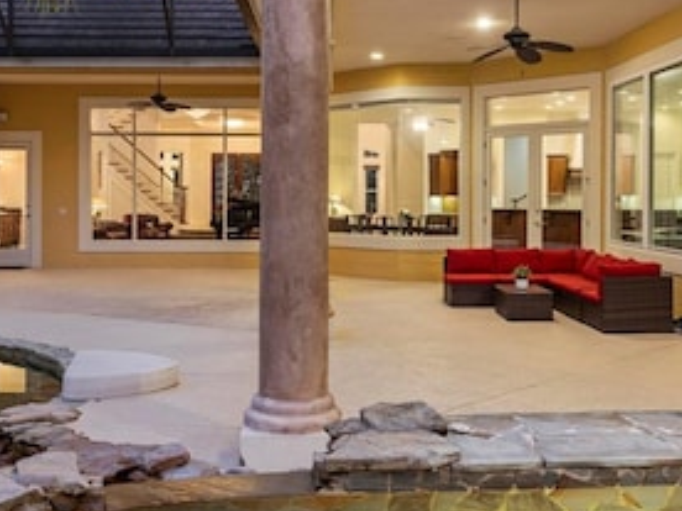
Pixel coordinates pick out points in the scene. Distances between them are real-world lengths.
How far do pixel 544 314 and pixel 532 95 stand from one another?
369 cm

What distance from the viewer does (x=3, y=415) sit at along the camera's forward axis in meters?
4.96

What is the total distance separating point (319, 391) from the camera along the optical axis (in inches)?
165

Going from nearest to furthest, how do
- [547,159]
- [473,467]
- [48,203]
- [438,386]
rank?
[473,467] < [438,386] < [547,159] < [48,203]

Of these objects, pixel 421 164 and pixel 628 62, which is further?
pixel 421 164

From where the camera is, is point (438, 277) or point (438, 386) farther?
point (438, 277)

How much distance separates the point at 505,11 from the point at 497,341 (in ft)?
11.5

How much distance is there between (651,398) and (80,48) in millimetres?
8432

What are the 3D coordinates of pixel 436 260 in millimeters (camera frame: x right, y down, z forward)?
(1362, 59, 11933)

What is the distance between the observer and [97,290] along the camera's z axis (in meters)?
10.9

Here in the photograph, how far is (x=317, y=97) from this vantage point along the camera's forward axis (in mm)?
4064

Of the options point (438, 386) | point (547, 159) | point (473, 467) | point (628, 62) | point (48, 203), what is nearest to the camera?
point (473, 467)

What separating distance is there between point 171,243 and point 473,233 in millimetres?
5226

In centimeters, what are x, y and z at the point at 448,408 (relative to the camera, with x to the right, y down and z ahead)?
(64, 91, 502)

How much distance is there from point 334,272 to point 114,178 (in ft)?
13.8

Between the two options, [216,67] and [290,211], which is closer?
[290,211]

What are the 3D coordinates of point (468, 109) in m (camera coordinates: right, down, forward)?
(1.80, -2.07, 11.66)

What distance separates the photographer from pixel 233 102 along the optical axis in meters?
13.7

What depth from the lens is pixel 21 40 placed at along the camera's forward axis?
419 inches

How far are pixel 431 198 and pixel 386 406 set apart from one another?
7603 millimetres

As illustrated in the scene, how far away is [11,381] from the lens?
21.2ft

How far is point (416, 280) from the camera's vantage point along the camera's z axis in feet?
39.2

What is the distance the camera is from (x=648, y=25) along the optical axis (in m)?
8.87
